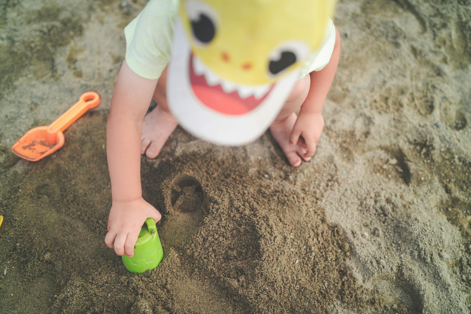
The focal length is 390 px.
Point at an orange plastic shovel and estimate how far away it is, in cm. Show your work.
Position in the image: (53, 132)
Endpoints: (19, 156), (98, 94)
Apparent span = √((98 - 19)² + (156 - 94)²) = 100 px
Actual span ≈ 18.5 cm
Depth = focal length · actual span / apparent span = 390 · 18.5 / 100 = 72.2 cm
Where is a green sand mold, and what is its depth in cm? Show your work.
Position in the image: (145, 249)
Endpoints: (136, 272), (155, 222)
Apparent span = √((155 - 136)² + (272 - 222)²) = 53 px
Actual span ≈ 7.6 cm
Depth = focal length · actual span / apparent span = 390 · 7.6 / 53 = 55.9 cm
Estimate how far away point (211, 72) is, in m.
0.419
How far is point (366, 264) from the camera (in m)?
0.615
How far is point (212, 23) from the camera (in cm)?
38.8
